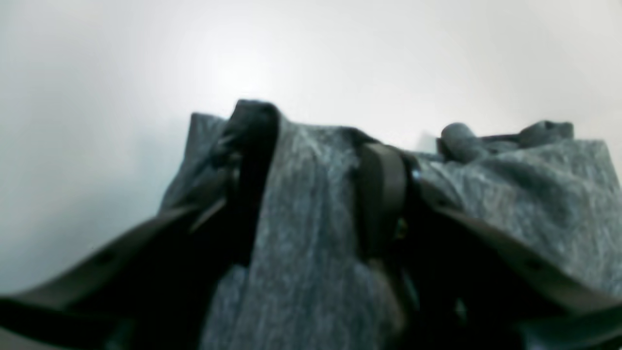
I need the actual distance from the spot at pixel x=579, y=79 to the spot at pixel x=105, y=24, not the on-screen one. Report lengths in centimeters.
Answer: 34.0 cm
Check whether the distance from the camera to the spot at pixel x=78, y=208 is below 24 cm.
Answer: yes
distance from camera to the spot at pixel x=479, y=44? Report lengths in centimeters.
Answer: 18.6 cm
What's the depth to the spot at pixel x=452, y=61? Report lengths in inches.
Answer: 6.9 in
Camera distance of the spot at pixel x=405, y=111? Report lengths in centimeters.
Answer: 15.6 cm
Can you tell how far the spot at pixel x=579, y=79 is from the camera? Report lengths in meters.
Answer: 0.225 m
